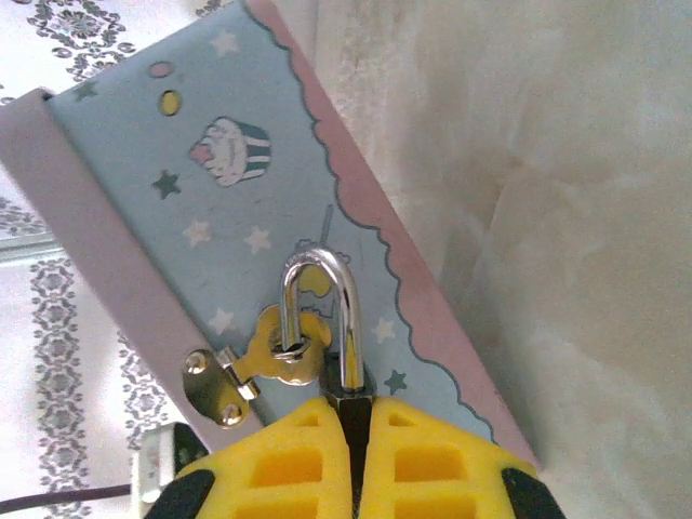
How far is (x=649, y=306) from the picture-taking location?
85 millimetres

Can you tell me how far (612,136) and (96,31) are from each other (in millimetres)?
427

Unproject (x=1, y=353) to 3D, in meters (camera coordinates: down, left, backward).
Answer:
(0.151, 0.586, -0.715)

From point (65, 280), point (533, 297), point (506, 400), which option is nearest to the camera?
point (533, 297)

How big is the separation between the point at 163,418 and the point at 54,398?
7.24 inches

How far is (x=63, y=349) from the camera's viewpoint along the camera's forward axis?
0.730 metres

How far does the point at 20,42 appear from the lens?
0.363m

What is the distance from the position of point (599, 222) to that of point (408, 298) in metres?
0.053

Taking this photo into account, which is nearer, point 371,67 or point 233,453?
point 233,453

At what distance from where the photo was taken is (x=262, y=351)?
0.113 m

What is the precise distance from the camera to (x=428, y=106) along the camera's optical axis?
0.174 meters

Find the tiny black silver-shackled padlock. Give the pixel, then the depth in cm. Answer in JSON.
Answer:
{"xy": [347, 324], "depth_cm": 9.4}

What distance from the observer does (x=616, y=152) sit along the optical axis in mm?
87

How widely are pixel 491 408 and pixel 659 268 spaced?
0.066m

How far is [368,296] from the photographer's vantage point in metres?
0.124

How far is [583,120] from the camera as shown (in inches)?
3.69

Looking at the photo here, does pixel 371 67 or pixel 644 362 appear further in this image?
pixel 371 67

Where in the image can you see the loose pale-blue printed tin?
(216, 216)

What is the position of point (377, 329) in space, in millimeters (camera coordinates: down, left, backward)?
(19, -9, -125)
